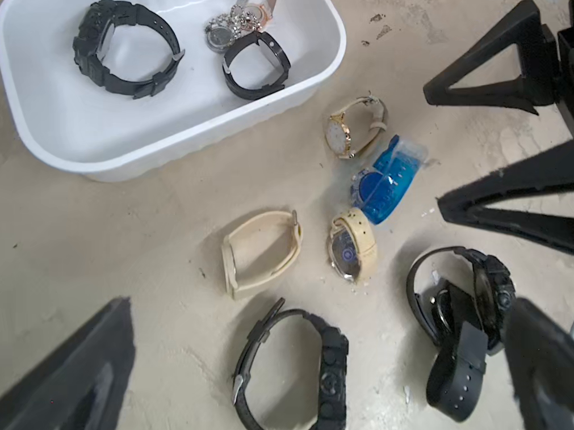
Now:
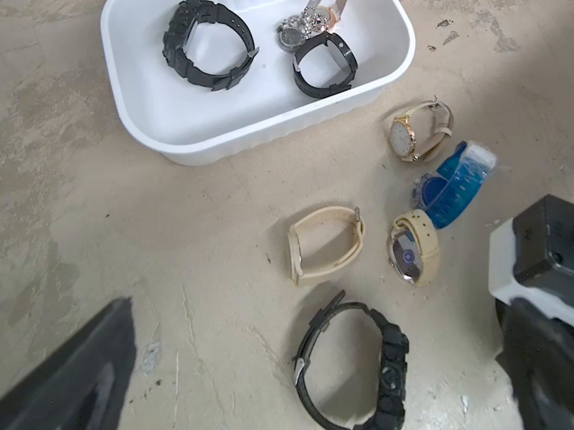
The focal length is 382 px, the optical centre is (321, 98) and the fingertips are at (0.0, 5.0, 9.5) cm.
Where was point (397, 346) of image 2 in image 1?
[337, 349]
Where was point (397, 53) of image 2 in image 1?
[329, 49]
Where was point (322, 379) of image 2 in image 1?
[263, 392]
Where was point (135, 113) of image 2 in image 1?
[41, 130]
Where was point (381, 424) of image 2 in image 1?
out of view
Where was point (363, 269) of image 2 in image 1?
[302, 273]
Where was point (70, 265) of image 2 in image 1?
out of view
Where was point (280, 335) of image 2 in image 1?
[218, 353]
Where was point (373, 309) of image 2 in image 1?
[313, 314]
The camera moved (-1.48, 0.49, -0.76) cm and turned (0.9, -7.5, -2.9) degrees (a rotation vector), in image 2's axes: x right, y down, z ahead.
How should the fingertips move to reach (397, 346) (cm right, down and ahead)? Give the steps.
Match in image 1: (337, 349)
Lens distortion: small
Without the rotation = (337, 349) rotated by (-0.9, 7.5, 2.9) degrees = (375, 363)
Parallax in x = 375 - 397 = -22 px
Pixels from centre = 375 - 321 = 54 px
Depth = (focal length × move right - pixels from centre × move ahead) / parallax = (382 × (-1.48) - 54 × (-0.76)) / (-22) = (-565.36 - (-41.04)) / (-22) = -524.32 / (-22) = 23.8 cm
Right of the camera ≈ 4.8 cm
Down from the camera ≈ 14.5 cm
From the fingertips = (right, down, depth) - fingertips = (4.8, 14.5, 23.8) - (0.0, 5.0, 9.5) = (4.8, 9.5, 14.3) cm
If I closed now, would that point be between the fingertips? no
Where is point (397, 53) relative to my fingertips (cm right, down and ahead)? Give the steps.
Match in image 1: (329, 49)
Lens distortion: small
Without the rotation = (329, 49) rotated by (-0.9, 7.5, 2.9) degrees = (382, 56)
Parallax in x = 382 - 397 = -15 px
Pixels from centre = 382 - 321 = 61 px
Depth = (focal length × move right - pixels from centre × move ahead) / parallax = (382 × (-1.48) - 61 × (-0.76)) / (-15) = (-565.36 - (-46.36)) / (-15) = -519 / (-15) = 34.6 cm
Right of the camera ≈ 6.9 cm
Down from the camera ≈ -3.8 cm
From the fingertips = (right, down, depth) - fingertips = (6.9, -3.8, 34.6) - (0.0, 5.0, 9.5) = (6.9, -8.8, 25.1) cm
If I closed now, would that point be between the fingertips? no
